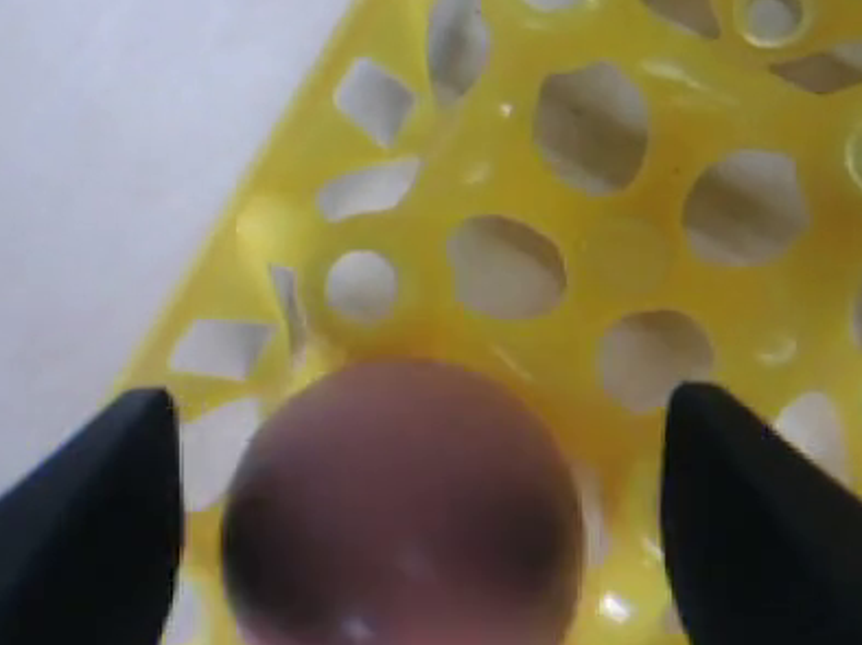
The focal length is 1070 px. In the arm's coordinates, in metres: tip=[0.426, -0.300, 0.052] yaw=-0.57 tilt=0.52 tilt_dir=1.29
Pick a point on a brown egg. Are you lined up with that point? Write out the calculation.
Brown egg: at (403, 517)
Spot straight below the gripper: (422, 469)
Offset right in the image ≈ -0.001 m
Offset up in the image ≈ -0.004 m
Image right, in the arm's axes = (cos(yaw), sin(yaw)) = (cos(-0.57), sin(-0.57)) = (0.842, -0.540)
Image up, in the arm's axes = (-sin(yaw), cos(yaw)) = (0.540, 0.842)
Move = offset right × image right + offset up × image up = -0.001 × (0.842, -0.540) + (-0.004) × (0.540, 0.842) = (-0.003, -0.003) m
Target = tip + move = (0.426, -0.300) + (-0.003, -0.003) = (0.423, -0.303) m
Length of the move = √((-0.003)² + (-0.003)²) = 0.004 m
Lined up (within 0.02 m)? 0.004 < 0.02, so yes
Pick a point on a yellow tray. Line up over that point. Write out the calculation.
Yellow tray: at (714, 79)
Spot straight below the gripper: (422, 469)
Offset right in the image ≈ 0.035 m
Offset up in the image ≈ 0.047 m
Image right, in the arm's axes = (cos(yaw), sin(yaw)) = (cos(-0.57), sin(-0.57)) = (0.842, -0.540)
Image up, in the arm's axes = (-sin(yaw), cos(yaw)) = (0.540, 0.842)
Move = offset right × image right + offset up × image up = 0.035 × (0.842, -0.540) + 0.047 × (0.540, 0.842) = (0.055, 0.021) m
Target = tip + move = (0.426, -0.300) + (0.055, 0.021) = (0.481, -0.279) m
Length of the move = √(0.055² + 0.021²) = 0.059 m
Lined up to begin with (within 0.02 m)? 0.059 ≥ 0.02, so no
